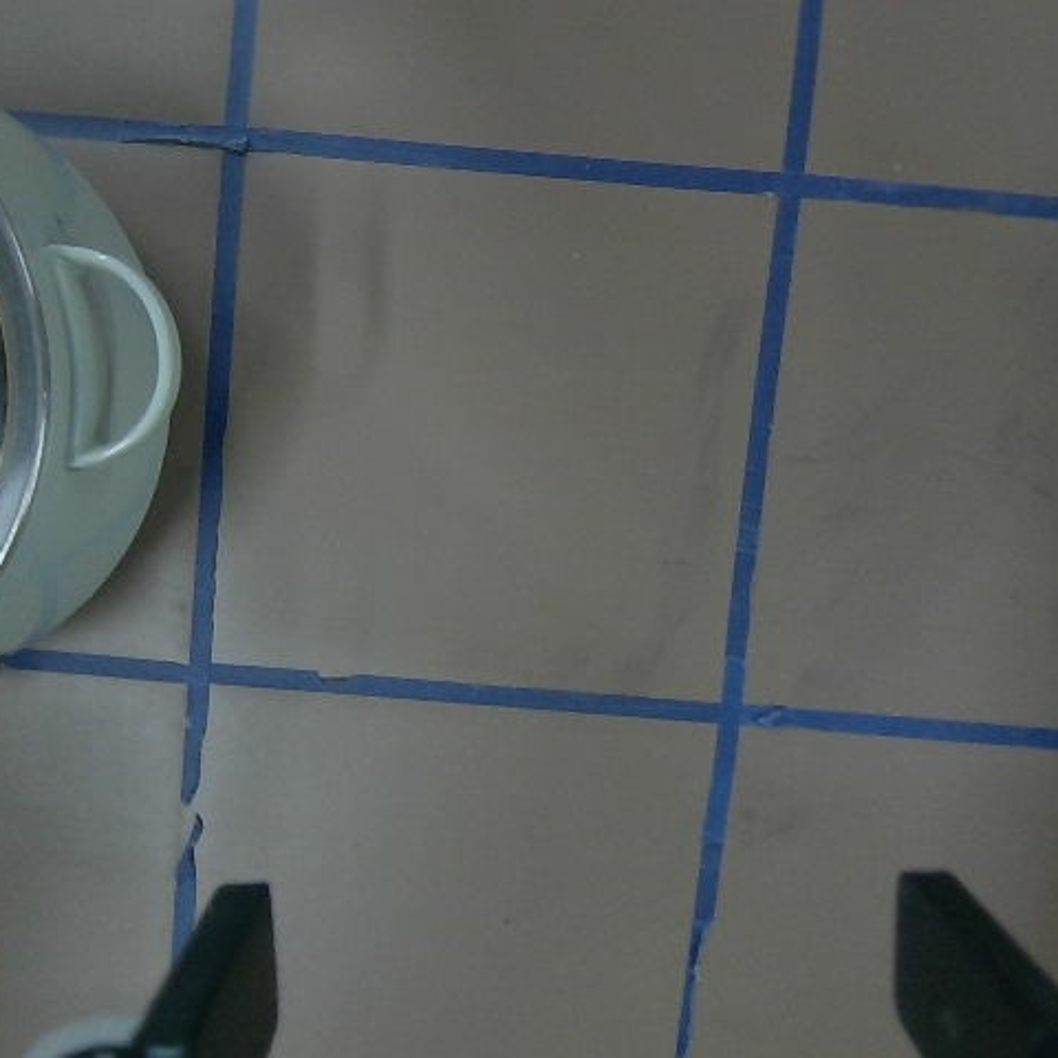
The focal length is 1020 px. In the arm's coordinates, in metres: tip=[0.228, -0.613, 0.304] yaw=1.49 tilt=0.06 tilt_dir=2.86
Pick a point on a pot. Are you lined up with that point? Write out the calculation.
Pot: pixel (20, 472)
Going straight down, the gripper lands at: (528, 629)
Error right in the picture ≈ -0.161 m
Error up in the picture ≈ 0.073 m
Picture right, in the arm's axes = (cos(yaw), sin(yaw)) = (cos(1.49), sin(1.49)) = (0.081, 0.997)
Picture up, in the arm's axes = (-sin(yaw), cos(yaw)) = (-0.997, 0.081)
Move = error right × picture right + error up × picture up = -0.161 × (0.081, 0.997) + 0.073 × (-0.997, 0.081) = (-0.086, -0.155) m
Target = tip + move = (0.228, -0.613) + (-0.086, -0.155) = (0.142, -0.768) m
Distance to move = √((-0.086)² + (-0.155)²) = 0.177 m
Lined up (within 0.02 m)? 0.177 ≥ 0.02, so no
